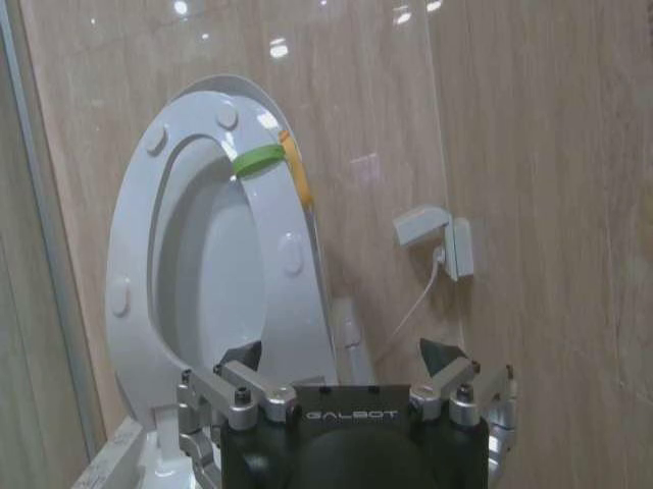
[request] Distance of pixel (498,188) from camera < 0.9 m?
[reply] yes
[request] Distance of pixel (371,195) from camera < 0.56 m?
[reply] no
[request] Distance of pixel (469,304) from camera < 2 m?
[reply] yes
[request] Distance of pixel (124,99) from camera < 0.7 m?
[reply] no
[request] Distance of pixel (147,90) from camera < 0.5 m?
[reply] no
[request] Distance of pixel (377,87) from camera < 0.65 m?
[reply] no
